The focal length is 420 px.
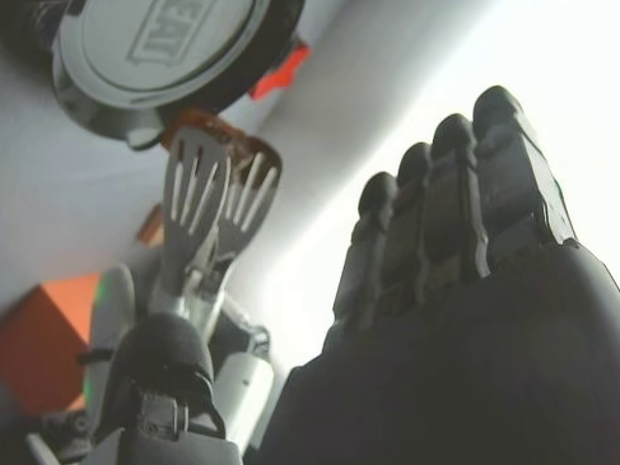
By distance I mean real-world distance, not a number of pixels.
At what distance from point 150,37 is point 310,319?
36.4cm

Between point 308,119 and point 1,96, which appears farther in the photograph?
point 308,119

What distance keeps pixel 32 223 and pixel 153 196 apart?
0.106 meters

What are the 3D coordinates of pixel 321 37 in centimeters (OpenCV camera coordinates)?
(1.1, -17.3, 38.2)

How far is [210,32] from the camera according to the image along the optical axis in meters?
0.280

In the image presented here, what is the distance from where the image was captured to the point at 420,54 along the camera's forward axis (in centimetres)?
36.5

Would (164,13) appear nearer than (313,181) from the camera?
Yes

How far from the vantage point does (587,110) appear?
0.337m

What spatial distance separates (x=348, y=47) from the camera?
383 millimetres

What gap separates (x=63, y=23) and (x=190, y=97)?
0.403 feet

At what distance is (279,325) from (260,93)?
30.2cm

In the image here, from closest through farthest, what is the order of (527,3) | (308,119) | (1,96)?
(1,96) → (527,3) → (308,119)

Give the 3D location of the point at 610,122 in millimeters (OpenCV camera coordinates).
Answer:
(259, -96, 334)

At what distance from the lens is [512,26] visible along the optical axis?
33.3 centimetres

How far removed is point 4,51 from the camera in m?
0.207

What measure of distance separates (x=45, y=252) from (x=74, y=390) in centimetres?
13.1

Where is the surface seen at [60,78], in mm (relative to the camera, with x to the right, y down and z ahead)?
(-114, -71, 213)

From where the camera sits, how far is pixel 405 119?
0.395 m

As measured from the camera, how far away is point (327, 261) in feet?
1.612

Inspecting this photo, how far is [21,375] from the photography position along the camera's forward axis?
42.3 centimetres

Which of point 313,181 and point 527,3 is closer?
point 527,3

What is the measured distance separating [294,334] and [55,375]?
250 mm

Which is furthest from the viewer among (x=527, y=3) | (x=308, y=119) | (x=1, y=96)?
(x=308, y=119)
